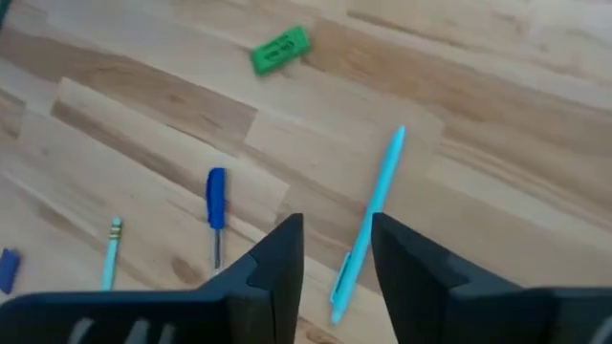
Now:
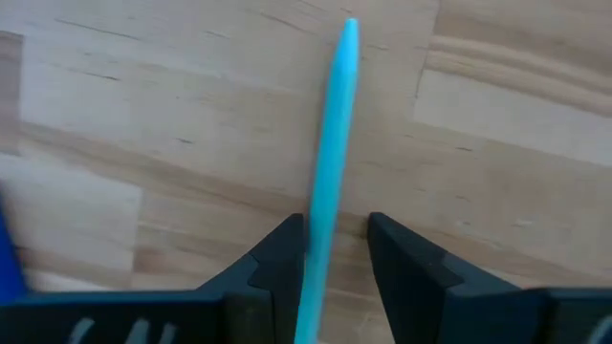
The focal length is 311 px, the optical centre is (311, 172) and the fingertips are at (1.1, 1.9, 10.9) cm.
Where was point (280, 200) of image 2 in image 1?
[349, 200]
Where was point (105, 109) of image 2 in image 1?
[282, 145]
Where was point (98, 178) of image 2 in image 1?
[271, 176]
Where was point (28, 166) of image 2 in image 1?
[241, 164]
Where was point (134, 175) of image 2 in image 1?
[287, 178]
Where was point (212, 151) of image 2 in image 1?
[324, 172]
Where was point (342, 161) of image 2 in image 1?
[386, 190]
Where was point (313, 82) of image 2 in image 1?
[377, 151]
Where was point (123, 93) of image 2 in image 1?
[292, 139]
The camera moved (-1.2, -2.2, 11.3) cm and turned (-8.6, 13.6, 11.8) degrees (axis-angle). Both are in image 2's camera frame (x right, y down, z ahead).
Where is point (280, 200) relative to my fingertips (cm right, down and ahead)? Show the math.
In image 1: (349, 200)
Lens distortion: small
Without the rotation = (349, 200) rotated by (8.6, -13.6, -11.8) degrees = (275, 153)
Parallax in y = 153 - 200 = -47 px
Pixels from centre = 153 - 172 = -19 px
Depth = (focal length * move down - pixels from centre * move ahead) / parallax = (311 * (-2.2) - (-19) * 11.3) / (-47) = (-684.2 - (-214.7)) / (-47) = -469.5 / (-47) = 10.0 cm
Right of the camera = (x - centre x) * depth / focal length = (280 - 311) * 10.0 / 311 = -1.0 cm
Down from the camera = (y - centre y) * depth / focal length = (200 - 172) * 10.0 / 311 = 0.9 cm
From the fingertips = (right, down, depth) - fingertips = (-1.0, 0.9, 10.0) - (1.1, 1.9, 10.9) = (-2.1, -1.0, -0.9) cm
If I closed now, would that point be between the fingertips? maybe
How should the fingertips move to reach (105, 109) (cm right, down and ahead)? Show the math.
In image 1: (282, 145)
Lens distortion: small
Without the rotation = (282, 145) rotated by (8.6, -13.6, -11.8) degrees = (193, 109)
Parallax in x = 193 - 105 = 88 px
Pixels from centre = 193 - 311 = -118 px
Depth = (focal length * move right - pixels from centre * move ahead) / parallax = (311 * (-1.2) - (-118) * 11.3) / 88 = (-373.2 - (-1333.4)) / 88 = 960.2 / 88 = 10.9 cm
Right of the camera = (x - centre x) * depth / focal length = (105 - 311) * 10.9 / 311 = -7.2 cm
Down from the camera = (y - centre y) * depth / focal length = (109 - 172) * 10.9 / 311 = -2.2 cm
From the fingertips = (right, down, depth) - fingertips = (-7.2, -2.2, 10.9) - (1.1, 1.9, 10.9) = (-8.3, -4.1, 0.0) cm
If I closed now, would that point be between the fingertips? no
